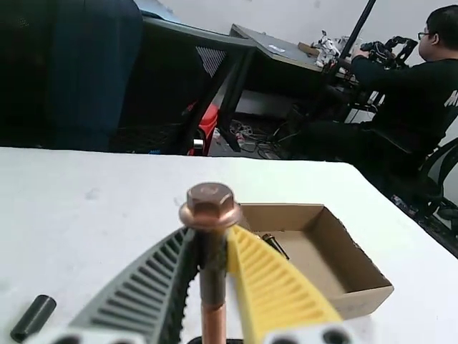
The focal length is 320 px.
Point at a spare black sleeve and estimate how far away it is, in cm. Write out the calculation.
Position in the image: (32, 317)
Endpoints: (25, 313), (42, 326)
Size in the image = √((42 - 25)² + (326 - 313)²) = 21 px
True size ≈ 1.6 cm
Depth = focal length · true size / size in the image = 320 · 1.6 / 21 = 24.4 cm
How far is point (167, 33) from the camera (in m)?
0.46
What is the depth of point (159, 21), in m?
0.45
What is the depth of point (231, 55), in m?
0.57
